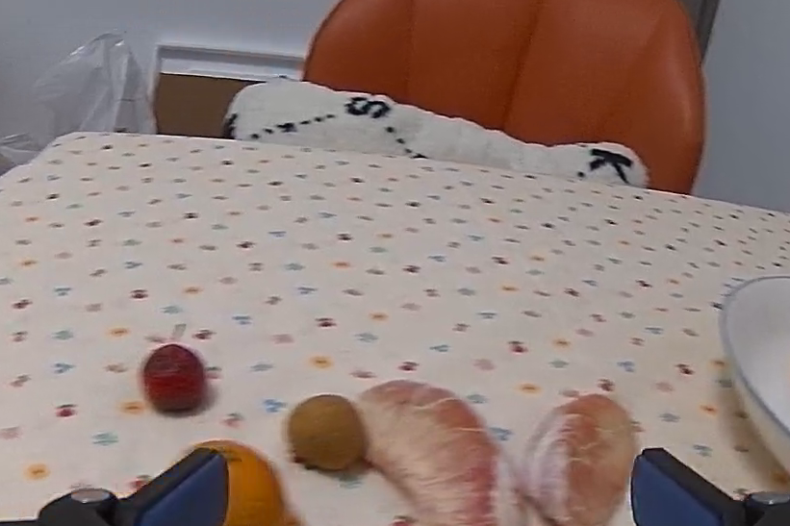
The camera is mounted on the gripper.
Prompt: Width across the brown kiwi-like fruit near column 326, row 432, please.
Response: Somewhere near 2.7 cm.

Prompt: Estimate depth: the small red fruit near column 174, row 376.
Response: About 24.7 cm.

Prompt: Farther one, the brown kiwi-like fruit near column 326, row 432 or the orange chair near column 507, row 49?
Response: It's the orange chair.

